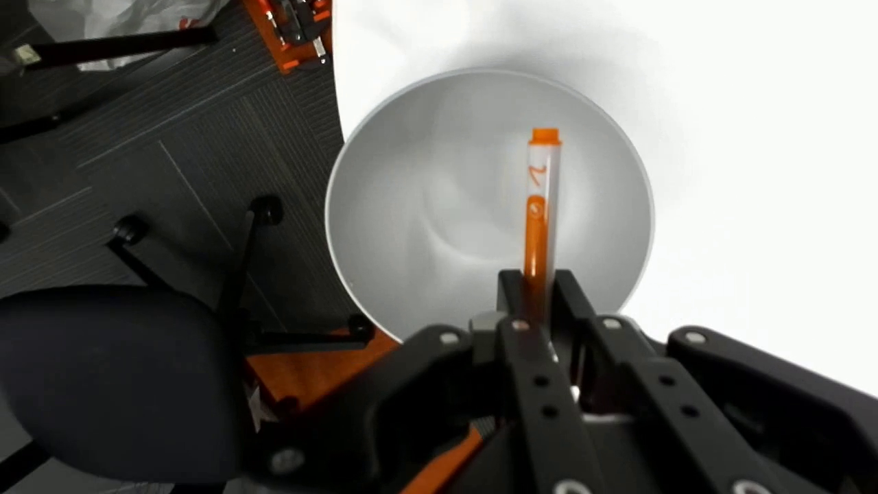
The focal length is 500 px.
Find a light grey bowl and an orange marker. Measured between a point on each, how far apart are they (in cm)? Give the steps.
Light grey bowl: at (425, 194), depth: about 32.5 cm
Orange marker: at (544, 146), depth: about 15.5 cm
Gap across the image: about 4.3 cm
Depth gap = 32.5 - 15.5 = 17.0 cm
Distance = sqrt(gap across the image^2 + depth gap^2) = sqrt(4.3^2 + 17.0^2) = 17.5 cm
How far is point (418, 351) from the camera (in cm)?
11.4
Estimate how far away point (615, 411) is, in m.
0.107
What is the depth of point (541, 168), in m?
0.156
